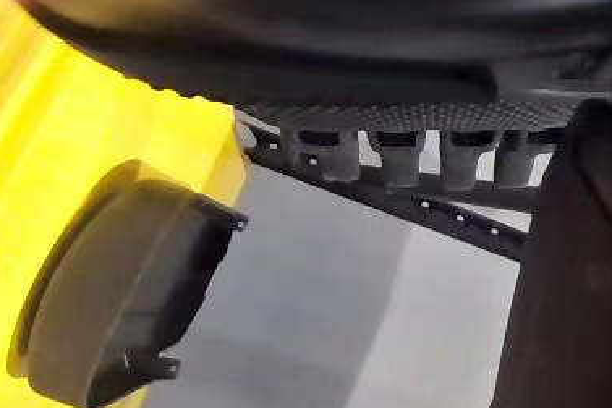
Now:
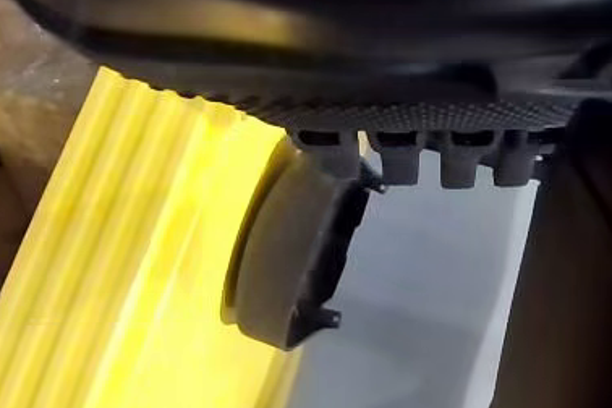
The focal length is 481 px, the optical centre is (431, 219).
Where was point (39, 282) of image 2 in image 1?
out of view
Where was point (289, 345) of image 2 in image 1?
[94, 403]
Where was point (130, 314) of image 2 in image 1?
out of view
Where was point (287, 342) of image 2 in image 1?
[90, 400]
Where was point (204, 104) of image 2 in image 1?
out of view
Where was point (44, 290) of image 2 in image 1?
out of view
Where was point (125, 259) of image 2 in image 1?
out of view
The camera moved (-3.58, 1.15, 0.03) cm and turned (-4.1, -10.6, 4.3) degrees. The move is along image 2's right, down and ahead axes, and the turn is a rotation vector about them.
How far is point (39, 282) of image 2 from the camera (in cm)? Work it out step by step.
Same point in image 1: out of view, so can't triangulate
Estimated depth ≈ 17.7 cm
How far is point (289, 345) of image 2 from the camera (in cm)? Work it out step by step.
Same point in image 1: (94, 403)
Lens distortion: small
Corrected for the turn = (94, 403) rotated by (4.1, 10.6, -4.3) degrees = (230, 367)
Parallax in x = 230 − 289 = -59 px
Pixels from centre = 230 − 431 = -201 px
Depth = (focal length × move right − pixels from centre × move ahead) ÷ parallax = (481 × (-3.58) − (-201) × 0.03) ÷ (-59) = (-1721.98 − (-6.03)) ÷ (-59) = -1715.95 ÷ (-59) = 29.1 cm
